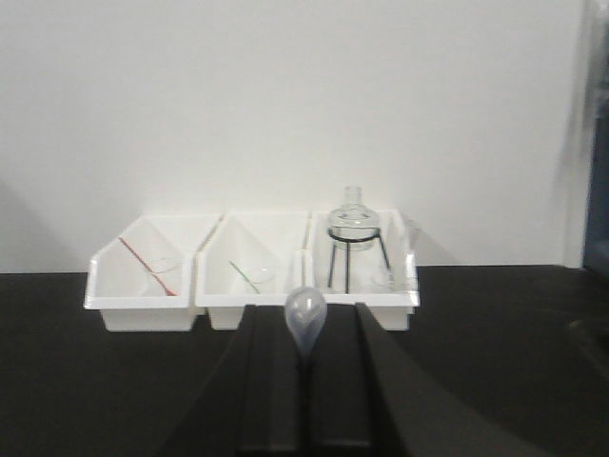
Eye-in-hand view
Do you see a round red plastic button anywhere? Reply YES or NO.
NO
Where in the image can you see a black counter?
x=494, y=363
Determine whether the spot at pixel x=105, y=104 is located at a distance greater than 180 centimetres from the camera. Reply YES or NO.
NO
